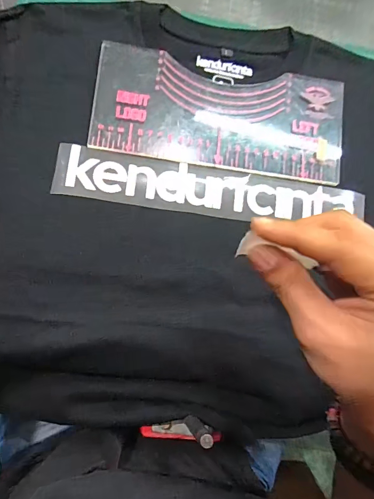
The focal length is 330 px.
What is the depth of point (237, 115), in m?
0.34
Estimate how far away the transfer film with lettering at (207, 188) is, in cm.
32.7
